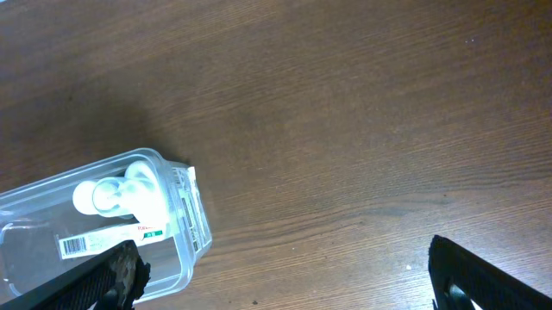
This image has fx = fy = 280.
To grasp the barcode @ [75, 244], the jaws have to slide left.
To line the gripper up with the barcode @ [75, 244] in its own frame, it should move 8.6 inches to the left and 5.8 inches down.
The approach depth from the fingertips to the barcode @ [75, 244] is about 6.4 inches.
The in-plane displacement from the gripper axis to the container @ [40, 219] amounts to 12.3 inches to the left and 6.4 inches down.
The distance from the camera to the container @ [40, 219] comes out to 14.6 inches.
